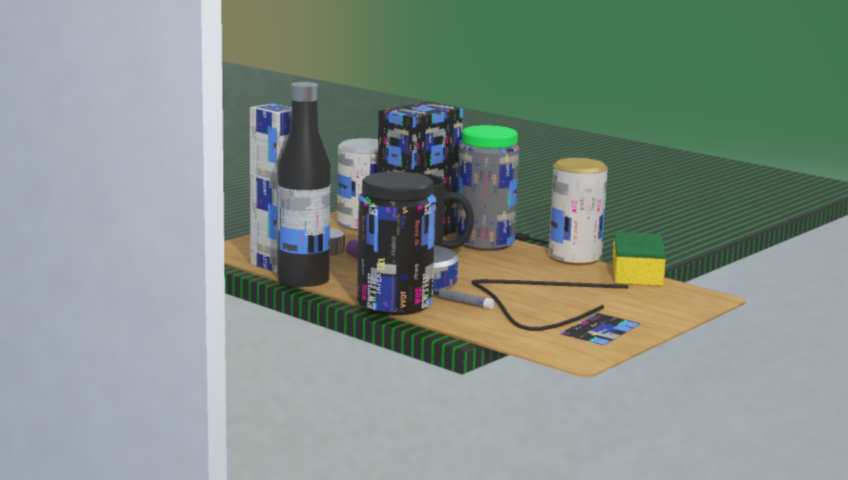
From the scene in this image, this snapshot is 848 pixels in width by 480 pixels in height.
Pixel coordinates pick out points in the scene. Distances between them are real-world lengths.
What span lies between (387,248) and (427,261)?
5.1 centimetres

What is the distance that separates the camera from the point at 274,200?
1.686m

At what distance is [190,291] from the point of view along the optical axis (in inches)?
47.02

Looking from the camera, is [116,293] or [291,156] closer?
[116,293]

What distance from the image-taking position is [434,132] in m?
1.824

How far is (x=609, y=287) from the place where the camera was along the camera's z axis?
1.689m

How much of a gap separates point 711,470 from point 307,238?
6.613 feet

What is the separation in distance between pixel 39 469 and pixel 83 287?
224 millimetres

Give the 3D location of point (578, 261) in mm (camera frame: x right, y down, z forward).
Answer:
(190, 26, 1768)

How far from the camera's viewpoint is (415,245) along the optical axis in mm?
1555

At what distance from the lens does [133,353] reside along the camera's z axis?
126.5cm

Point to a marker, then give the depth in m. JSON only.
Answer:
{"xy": [464, 298], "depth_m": 1.614}

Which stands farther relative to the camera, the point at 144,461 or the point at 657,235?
the point at 657,235

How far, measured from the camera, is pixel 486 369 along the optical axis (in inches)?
157.14

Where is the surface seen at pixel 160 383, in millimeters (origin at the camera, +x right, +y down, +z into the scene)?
(-228, 124, 1247)

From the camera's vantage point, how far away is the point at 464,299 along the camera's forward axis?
161.4 centimetres

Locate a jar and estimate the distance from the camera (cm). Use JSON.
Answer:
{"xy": [396, 243], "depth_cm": 154.8}

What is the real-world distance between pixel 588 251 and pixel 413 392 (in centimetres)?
210.0
